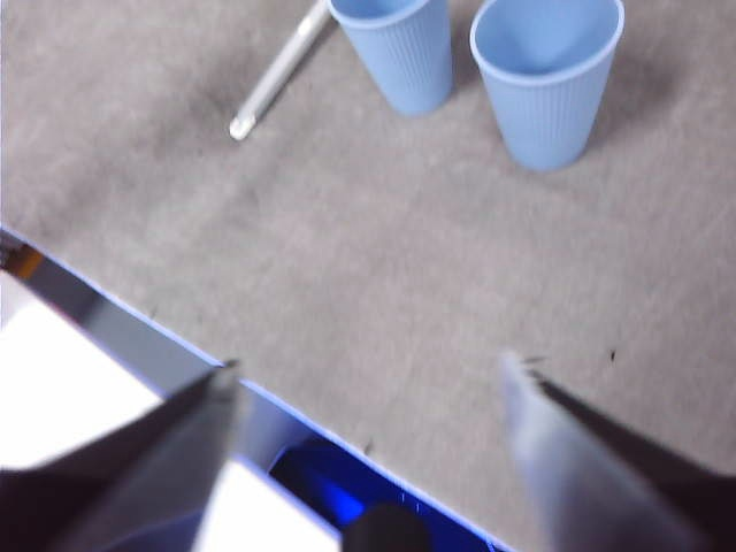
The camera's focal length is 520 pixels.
how much farther the point at (6, 156) is than the twin at (401, 52): 22 centimetres
how much farther the point at (166, 73) is than the point at (682, 388): 25 centimetres
how much farther the point at (444, 170) is than the cup at (549, 86): 13 centimetres
how much farther the point at (62, 240) is than the point at (487, 265): 14 centimetres
how much farther the brush handle at (277, 75) is than the point at (569, 330): 16 centimetres
the twin at (401, 52)–the cup at (549, 86) distance: 12 centimetres
3D dist the brush handle at (277, 75) to the point at (6, 156): 34 centimetres
distance from the point at (62, 240) to the point at (166, 73): 20 centimetres
